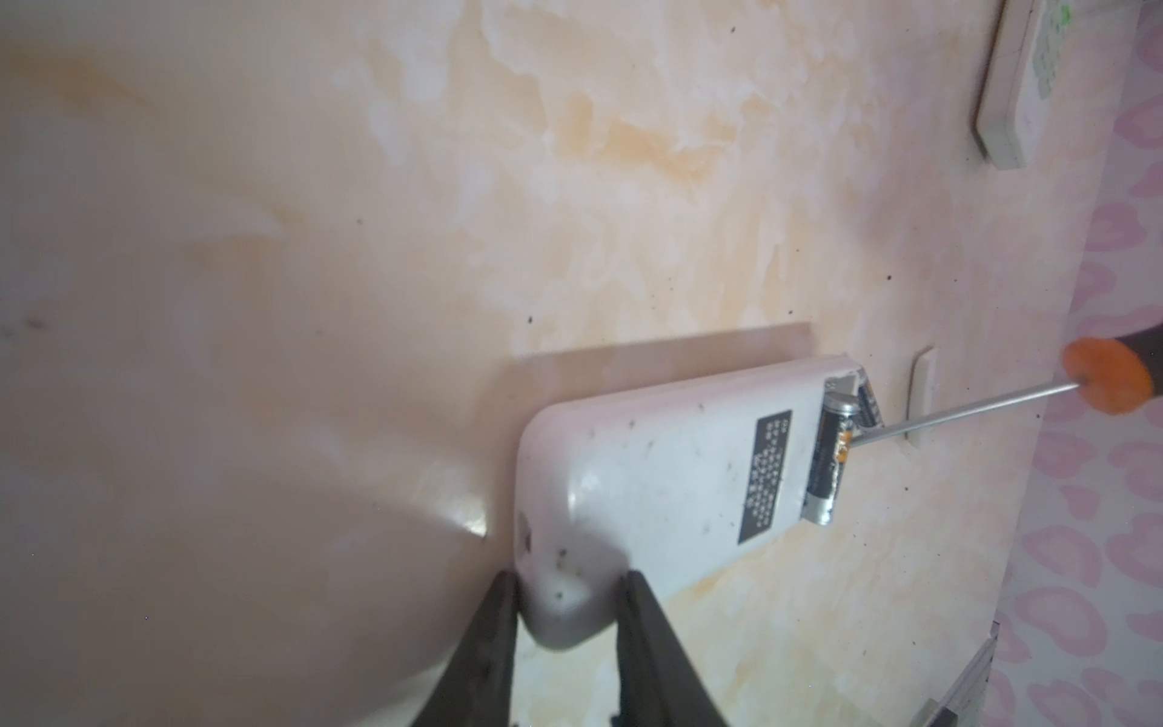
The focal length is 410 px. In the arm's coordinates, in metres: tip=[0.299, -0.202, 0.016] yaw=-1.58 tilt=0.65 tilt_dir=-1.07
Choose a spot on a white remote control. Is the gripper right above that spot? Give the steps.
White remote control: pixel (661, 479)
Where the gripper would land: (562, 598)
Gap right in the picture: about 0.022 m
Gap up in the picture: about 0.026 m
Picture right, in the arm's axes = (cos(yaw), sin(yaw)) = (cos(-1.58), sin(-1.58)) = (-0.009, -1.000)
Picture up, in the arm's axes = (-sin(yaw), cos(yaw)) = (1.000, -0.009)
Move = gap right * picture right + gap up * picture up = 0.022 * (-0.009, -1.000) + 0.026 * (1.000, -0.009) = (0.026, -0.022) m
Goal = tip + move = (0.299, -0.202) + (0.026, -0.022) = (0.325, -0.224) m
Length of the move = sqrt(0.026^2 + (-0.022)^2) = 0.034 m
Lined up (within 0.02 m)? 0.034 >= 0.02, so no
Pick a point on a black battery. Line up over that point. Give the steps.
Black battery: pixel (830, 459)
Where the gripper would land: (562, 598)
Gap right in the picture: about 0.098 m
Gap up in the picture: about 0.015 m
Picture right, in the arm's axes = (cos(yaw), sin(yaw)) = (cos(-1.58), sin(-1.58)) = (-0.009, -1.000)
Picture up, in the arm's axes = (-sin(yaw), cos(yaw)) = (1.000, -0.009)
Move = gap right * picture right + gap up * picture up = 0.098 * (-0.009, -1.000) + 0.015 * (1.000, -0.009) = (0.014, -0.098) m
Goal = tip + move = (0.299, -0.202) + (0.014, -0.098) = (0.313, -0.300) m
Length of the move = sqrt(0.014^2 + (-0.098)^2) = 0.099 m
Lined up before the move (within 0.02 m)? 0.099 >= 0.02, so no
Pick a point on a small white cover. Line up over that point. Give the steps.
Small white cover: pixel (919, 397)
Where the gripper would land: (562, 598)
Gap right in the picture: about 0.234 m
Gap up in the picture: about 0.013 m
Picture right, in the arm's axes = (cos(yaw), sin(yaw)) = (cos(-1.58), sin(-1.58)) = (-0.009, -1.000)
Picture up, in the arm's axes = (-sin(yaw), cos(yaw)) = (1.000, -0.009)
Move = gap right * picture right + gap up * picture up = 0.234 * (-0.009, -1.000) + 0.013 * (1.000, -0.009) = (0.011, -0.234) m
Goal = tip + move = (0.299, -0.202) + (0.011, -0.234) = (0.310, -0.436) m
Length of the move = sqrt(0.011^2 + (-0.234)^2) = 0.234 m
Lined up before the move (within 0.02 m)? 0.234 >= 0.02, so no
